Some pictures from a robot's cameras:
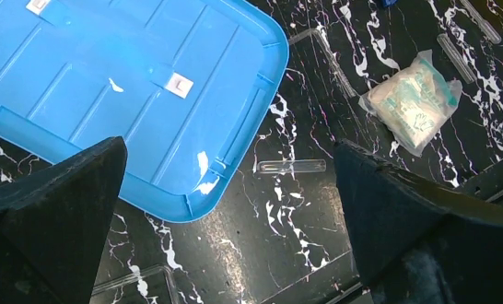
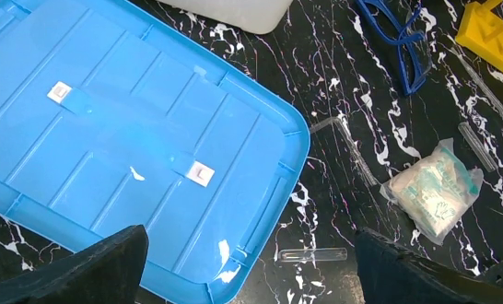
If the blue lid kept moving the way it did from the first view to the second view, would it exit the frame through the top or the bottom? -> the bottom
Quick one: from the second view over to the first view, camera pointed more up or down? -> down
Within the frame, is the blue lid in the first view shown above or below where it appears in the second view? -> above
